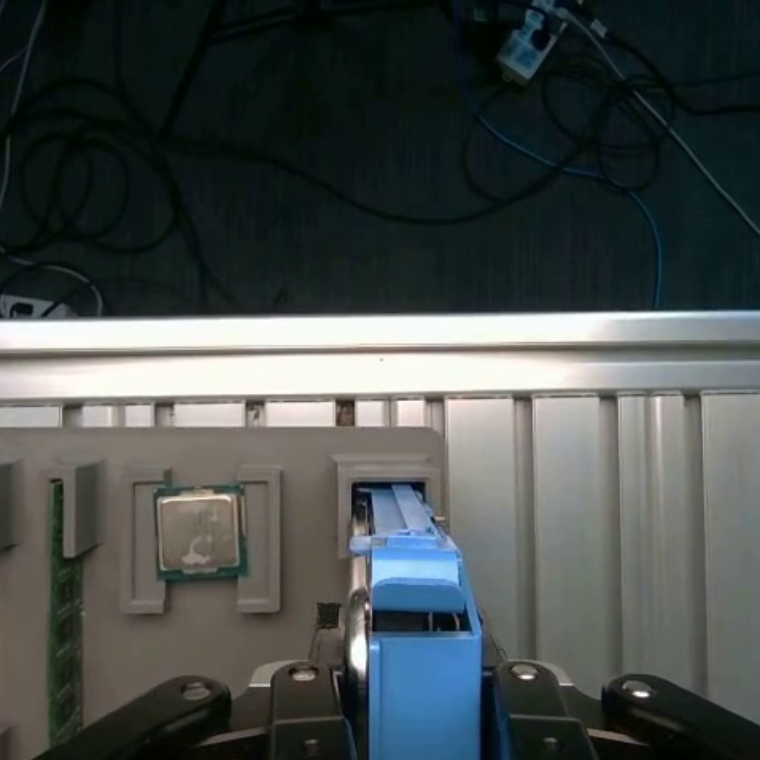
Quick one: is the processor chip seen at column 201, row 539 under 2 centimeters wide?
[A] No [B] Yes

[A]

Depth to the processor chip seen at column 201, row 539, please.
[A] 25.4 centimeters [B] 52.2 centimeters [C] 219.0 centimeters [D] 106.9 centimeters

[A]

